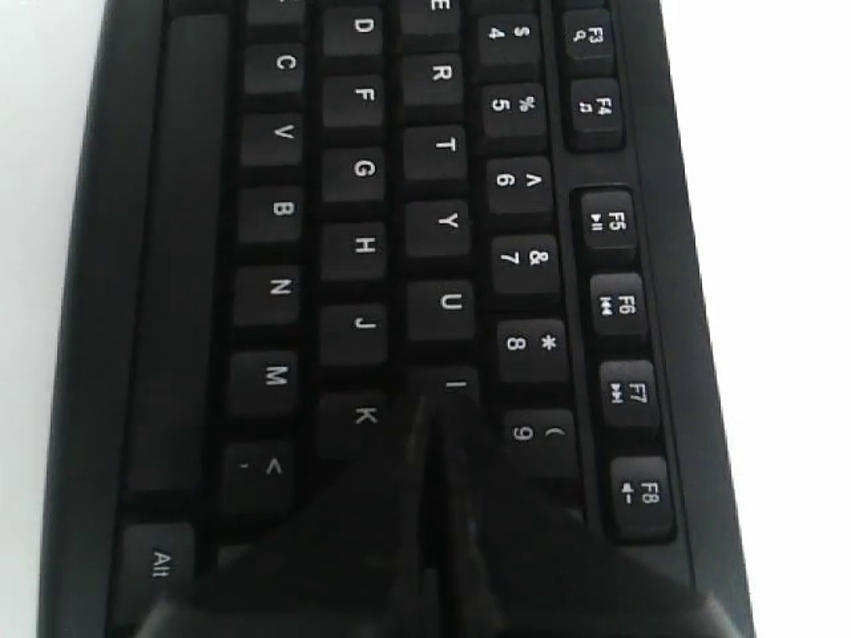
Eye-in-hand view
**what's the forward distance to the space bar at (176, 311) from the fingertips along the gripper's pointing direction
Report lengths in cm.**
3.4 centimeters

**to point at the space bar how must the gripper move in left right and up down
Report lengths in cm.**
5.6 centimeters to the left, 1.9 centimeters up

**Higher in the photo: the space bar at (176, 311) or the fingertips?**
the space bar at (176, 311)

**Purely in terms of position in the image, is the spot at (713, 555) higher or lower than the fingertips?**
lower

